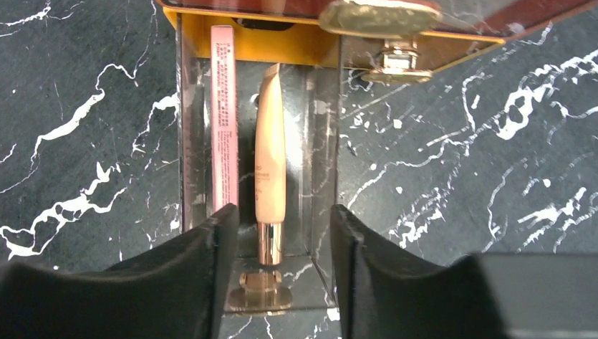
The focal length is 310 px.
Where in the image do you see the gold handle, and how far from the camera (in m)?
[260,296], 0.179 m

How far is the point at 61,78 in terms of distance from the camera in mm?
197

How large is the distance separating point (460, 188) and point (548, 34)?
0.451 feet

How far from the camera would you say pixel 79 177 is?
202 mm

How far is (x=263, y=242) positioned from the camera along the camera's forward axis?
20.1 centimetres

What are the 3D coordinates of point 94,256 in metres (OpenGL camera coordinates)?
(-0.137, -0.059, -0.206)

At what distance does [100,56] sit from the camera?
0.199 m

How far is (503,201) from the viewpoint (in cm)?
24.3

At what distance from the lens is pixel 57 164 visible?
200 millimetres

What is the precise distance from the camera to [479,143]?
0.778 feet

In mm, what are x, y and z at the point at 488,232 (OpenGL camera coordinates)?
(150, -50, -243)

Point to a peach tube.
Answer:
[270, 156]

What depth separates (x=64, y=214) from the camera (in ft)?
0.663

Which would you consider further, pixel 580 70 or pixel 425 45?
pixel 580 70

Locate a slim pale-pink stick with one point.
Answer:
(223, 113)

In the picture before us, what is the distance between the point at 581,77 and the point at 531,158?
0.249ft

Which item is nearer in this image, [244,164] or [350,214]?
[350,214]

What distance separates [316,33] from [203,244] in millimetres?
162

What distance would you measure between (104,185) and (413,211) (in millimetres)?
218

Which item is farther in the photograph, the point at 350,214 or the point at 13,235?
the point at 13,235

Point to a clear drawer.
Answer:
(320, 142)
